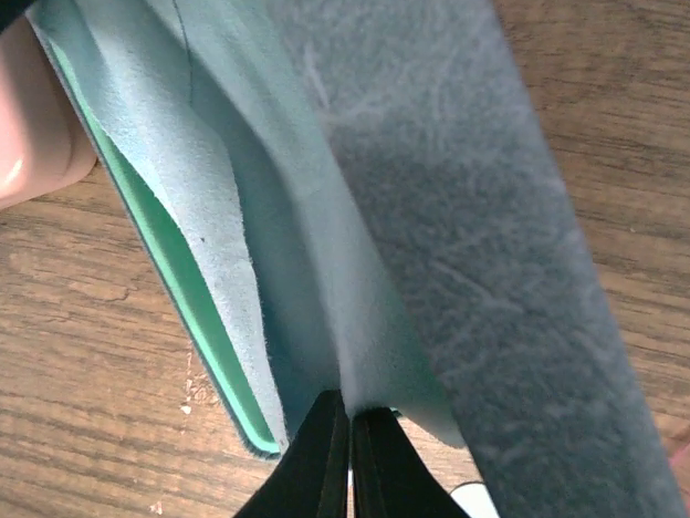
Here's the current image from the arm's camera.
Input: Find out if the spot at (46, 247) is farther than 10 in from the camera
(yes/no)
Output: No.
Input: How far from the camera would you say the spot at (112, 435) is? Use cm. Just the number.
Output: 15.8
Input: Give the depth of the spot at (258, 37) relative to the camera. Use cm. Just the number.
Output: 7.4
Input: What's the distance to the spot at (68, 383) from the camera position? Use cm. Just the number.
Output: 15.7
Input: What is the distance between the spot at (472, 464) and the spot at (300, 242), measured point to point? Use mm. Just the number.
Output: 95
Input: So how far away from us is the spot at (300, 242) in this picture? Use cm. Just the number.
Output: 8.4
